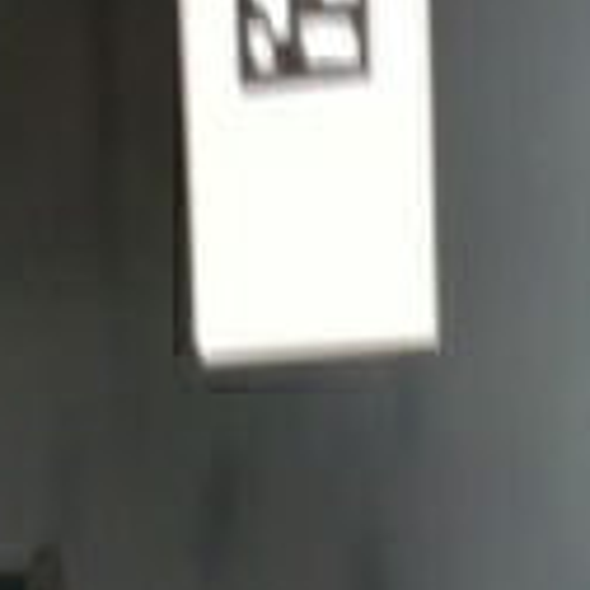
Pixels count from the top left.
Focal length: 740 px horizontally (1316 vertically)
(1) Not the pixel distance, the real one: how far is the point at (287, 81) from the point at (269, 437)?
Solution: Around 0.05 m.
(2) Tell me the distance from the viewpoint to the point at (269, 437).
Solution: Around 0.15 m.
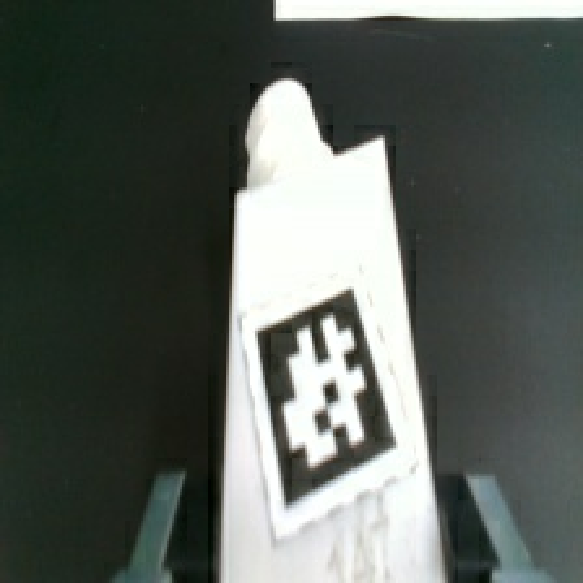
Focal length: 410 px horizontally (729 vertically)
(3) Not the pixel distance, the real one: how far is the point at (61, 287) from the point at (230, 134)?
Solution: Around 0.06 m.
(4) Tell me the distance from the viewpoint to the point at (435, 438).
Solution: Around 0.11 m.
